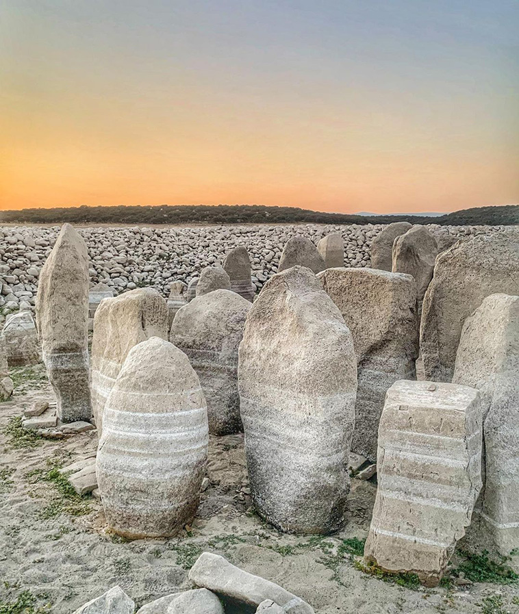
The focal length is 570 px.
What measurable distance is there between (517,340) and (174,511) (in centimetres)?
262

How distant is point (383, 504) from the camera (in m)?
3.55

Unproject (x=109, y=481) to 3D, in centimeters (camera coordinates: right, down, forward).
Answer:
(-102, 118, 388)

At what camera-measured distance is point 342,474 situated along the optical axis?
3.99 metres

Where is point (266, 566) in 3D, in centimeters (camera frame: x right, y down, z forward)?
(4, 164, 362)

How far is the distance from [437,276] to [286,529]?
250 cm

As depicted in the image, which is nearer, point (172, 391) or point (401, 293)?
point (172, 391)

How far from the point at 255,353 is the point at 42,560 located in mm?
1989

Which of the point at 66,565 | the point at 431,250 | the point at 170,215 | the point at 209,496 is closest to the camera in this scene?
the point at 66,565

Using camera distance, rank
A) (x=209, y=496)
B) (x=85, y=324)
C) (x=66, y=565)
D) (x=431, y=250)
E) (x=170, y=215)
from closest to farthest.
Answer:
(x=66, y=565), (x=209, y=496), (x=85, y=324), (x=431, y=250), (x=170, y=215)

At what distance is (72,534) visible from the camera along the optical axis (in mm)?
4023

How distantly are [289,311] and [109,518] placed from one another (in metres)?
1.92

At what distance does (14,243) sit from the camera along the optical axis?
16.6 meters

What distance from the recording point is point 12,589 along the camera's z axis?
11.2 ft

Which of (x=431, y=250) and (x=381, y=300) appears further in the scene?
(x=431, y=250)

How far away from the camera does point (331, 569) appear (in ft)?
11.8

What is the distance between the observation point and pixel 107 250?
1869 centimetres

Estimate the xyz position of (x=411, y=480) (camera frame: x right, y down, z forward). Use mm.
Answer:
(921, 1047, 3467)

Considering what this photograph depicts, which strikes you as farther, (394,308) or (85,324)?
(85,324)

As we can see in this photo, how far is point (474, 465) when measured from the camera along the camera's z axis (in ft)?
11.4

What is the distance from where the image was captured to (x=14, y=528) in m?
4.13

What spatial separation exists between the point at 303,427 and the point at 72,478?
2205mm

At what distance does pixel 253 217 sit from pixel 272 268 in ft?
52.5
